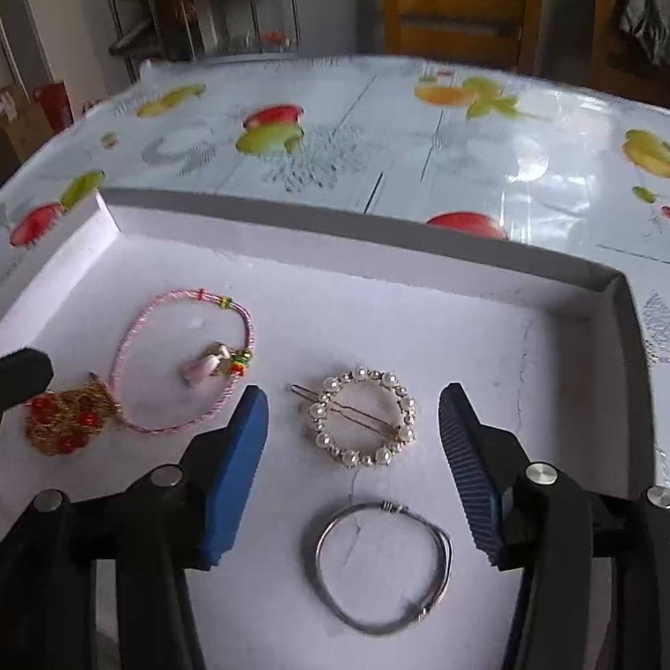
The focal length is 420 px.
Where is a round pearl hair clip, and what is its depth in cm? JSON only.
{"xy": [397, 435], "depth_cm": 14.5}
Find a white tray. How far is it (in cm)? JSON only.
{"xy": [537, 334], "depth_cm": 17.2}
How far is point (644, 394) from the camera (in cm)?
11.7
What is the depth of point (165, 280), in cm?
21.2
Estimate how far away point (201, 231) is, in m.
0.216
